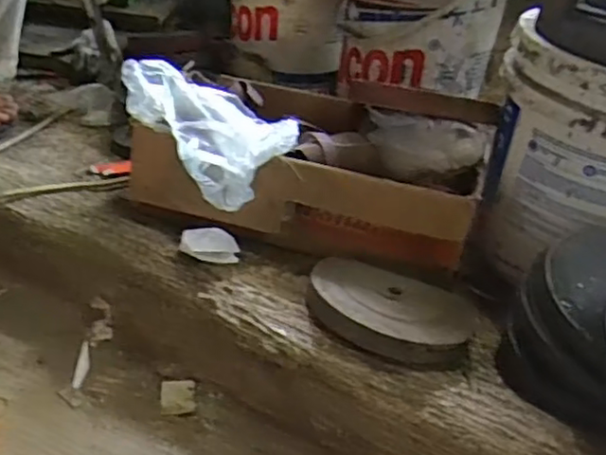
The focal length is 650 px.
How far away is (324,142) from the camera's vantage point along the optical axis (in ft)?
2.950

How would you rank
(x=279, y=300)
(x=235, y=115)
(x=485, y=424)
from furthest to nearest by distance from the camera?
(x=235, y=115) > (x=279, y=300) > (x=485, y=424)

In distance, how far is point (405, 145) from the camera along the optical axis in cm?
91.8

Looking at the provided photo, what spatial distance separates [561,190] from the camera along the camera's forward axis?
2.792ft

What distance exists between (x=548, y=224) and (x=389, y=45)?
448 millimetres

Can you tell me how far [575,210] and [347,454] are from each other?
426 mm

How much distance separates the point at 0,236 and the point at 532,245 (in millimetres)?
772

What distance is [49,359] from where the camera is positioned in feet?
2.717

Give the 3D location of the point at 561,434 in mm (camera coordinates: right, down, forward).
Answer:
(271, 217, 690)

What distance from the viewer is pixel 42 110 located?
1.265m

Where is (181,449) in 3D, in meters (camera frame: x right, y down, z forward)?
(-0.137, 0.250, 0.730)

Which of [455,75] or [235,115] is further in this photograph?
[455,75]

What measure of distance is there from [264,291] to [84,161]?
521 mm

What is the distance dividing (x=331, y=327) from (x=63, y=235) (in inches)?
16.03

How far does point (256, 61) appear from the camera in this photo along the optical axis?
4.779ft

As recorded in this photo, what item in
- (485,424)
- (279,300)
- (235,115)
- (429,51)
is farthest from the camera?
(429,51)

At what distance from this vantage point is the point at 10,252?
95.5 centimetres

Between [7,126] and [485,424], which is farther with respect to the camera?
[7,126]

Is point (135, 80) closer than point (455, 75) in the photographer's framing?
Yes

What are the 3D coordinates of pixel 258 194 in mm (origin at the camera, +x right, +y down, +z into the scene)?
(-61, -45, 886)

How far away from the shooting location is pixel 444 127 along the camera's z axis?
2.984 ft

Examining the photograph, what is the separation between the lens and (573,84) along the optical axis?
77.6 centimetres

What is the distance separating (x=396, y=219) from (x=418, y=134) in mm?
144
